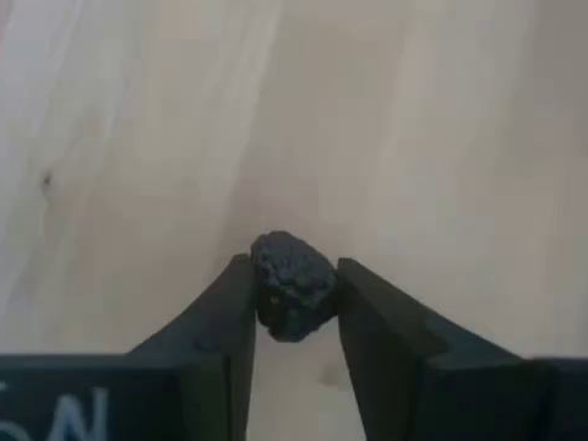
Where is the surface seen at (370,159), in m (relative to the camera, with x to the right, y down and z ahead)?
(0.028, -0.023, 0.152)

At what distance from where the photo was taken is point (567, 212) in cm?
16.4

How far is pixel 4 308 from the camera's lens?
0.422 ft

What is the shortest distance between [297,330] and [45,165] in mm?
106

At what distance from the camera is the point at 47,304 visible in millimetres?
131

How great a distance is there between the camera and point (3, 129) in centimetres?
13.1

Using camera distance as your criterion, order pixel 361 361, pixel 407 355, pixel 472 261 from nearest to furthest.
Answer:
1. pixel 407 355
2. pixel 361 361
3. pixel 472 261

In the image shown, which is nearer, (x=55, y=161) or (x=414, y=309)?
(x=414, y=309)

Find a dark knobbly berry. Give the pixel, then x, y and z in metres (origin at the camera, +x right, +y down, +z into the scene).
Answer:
[294, 284], at (0.000, 0.015, 0.095)

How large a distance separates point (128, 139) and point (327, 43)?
0.269 ft

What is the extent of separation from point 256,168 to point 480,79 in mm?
94

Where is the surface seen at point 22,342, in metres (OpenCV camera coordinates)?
(-0.094, 0.042, 0.129)

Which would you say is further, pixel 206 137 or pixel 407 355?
pixel 206 137

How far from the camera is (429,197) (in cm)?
15.5

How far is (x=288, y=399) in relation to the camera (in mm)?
144

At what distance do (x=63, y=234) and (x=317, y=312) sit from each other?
9.6 centimetres

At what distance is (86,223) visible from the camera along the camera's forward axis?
134 millimetres

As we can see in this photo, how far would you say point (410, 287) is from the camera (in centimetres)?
15.3
